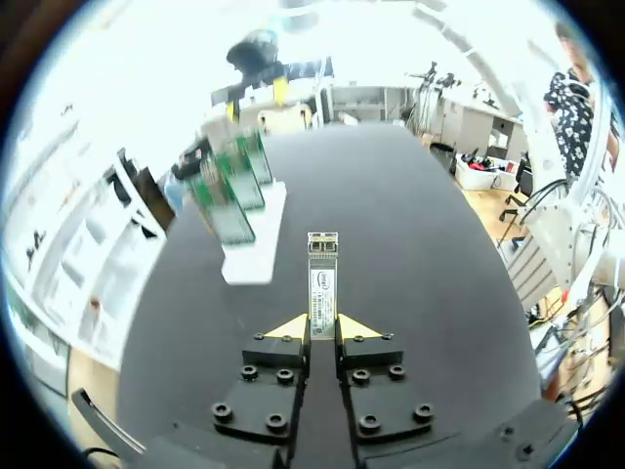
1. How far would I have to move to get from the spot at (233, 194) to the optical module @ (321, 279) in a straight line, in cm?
Roughly 18.0 cm in a straight line.
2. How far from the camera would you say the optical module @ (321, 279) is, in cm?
Depth: 10.3 cm.
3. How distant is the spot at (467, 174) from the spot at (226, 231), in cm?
189.0 cm
